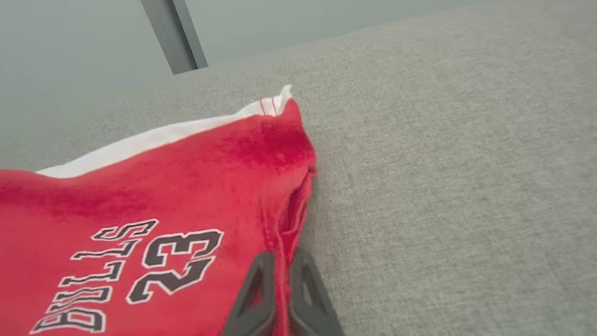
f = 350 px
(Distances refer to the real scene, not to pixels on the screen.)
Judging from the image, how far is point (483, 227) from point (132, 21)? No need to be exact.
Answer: Approx. 63 centimeters.
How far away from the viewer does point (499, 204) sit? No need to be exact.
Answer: Approx. 13 centimeters.
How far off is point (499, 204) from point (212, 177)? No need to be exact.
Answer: Approx. 11 centimeters.
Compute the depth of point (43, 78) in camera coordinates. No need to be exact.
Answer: Approx. 63 centimeters.
